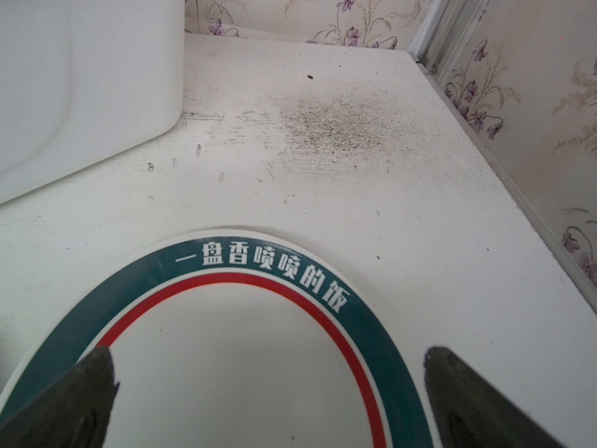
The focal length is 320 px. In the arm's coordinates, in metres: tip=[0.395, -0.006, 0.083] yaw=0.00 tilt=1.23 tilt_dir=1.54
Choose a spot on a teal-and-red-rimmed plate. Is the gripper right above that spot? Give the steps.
Teal-and-red-rimmed plate: at (238, 391)
Going straight down, the gripper lands at: (246, 416)
Gap right in the image ≈ -0.005 m
Gap up in the image ≈ 0.010 m
Image right, in the arm's axes = (cos(yaw), sin(yaw)) = (cos(0.00), sin(0.00)) = (1.000, 0.000)
Image up, in the arm's axes = (-sin(yaw), cos(yaw)) = (0.000, 1.000)
Move = gap right × image right + gap up × image up = -0.005 × (1.000, 0.000) + 0.010 × (0.000, 1.000) = (-0.005, 0.010) m
Target = tip + move = (0.395, -0.006) + (-0.005, 0.010) = (0.390, 0.004) m
Distance to move = √((-0.005)² + 0.010²) = 0.011 m
Lined up (within 0.02 m)? 0.011 < 0.02, so yes
